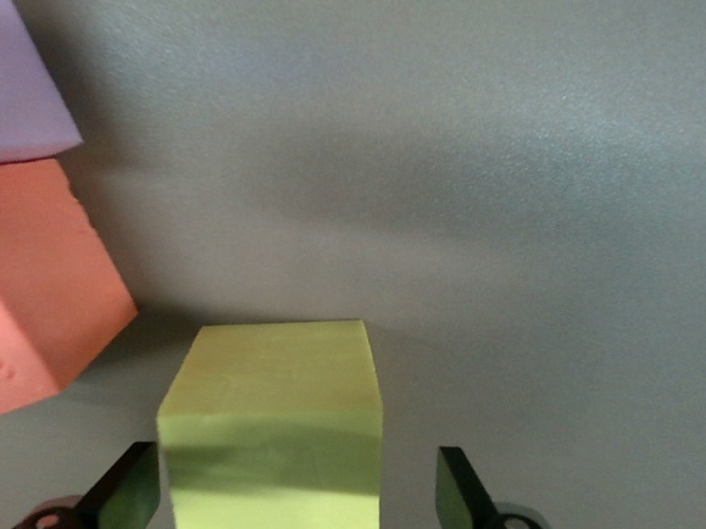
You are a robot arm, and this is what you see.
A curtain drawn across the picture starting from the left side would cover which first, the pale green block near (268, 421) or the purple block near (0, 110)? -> the purple block
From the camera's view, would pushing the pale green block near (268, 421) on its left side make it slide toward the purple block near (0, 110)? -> no
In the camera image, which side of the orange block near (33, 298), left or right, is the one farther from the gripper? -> left
